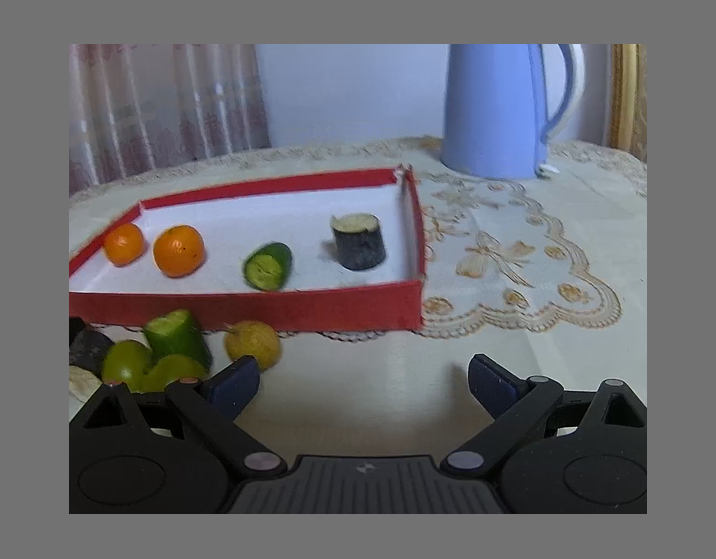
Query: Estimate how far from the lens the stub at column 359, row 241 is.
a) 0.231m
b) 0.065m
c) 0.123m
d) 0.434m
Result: a
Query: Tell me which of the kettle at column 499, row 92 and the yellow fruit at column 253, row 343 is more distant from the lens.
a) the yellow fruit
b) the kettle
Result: b
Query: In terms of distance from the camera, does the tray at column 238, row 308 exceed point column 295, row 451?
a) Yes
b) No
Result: a
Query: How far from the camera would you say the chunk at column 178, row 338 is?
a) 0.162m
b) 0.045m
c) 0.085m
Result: a
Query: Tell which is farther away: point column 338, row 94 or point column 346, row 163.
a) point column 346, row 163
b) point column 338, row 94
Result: b
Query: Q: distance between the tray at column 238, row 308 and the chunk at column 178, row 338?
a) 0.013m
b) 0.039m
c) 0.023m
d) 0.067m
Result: b
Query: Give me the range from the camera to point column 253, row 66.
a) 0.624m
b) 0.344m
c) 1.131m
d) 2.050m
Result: c
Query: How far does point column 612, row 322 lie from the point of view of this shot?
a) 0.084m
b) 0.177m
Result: b
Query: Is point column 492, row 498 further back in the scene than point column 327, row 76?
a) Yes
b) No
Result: b
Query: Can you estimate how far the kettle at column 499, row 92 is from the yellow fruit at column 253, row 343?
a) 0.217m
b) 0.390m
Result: b
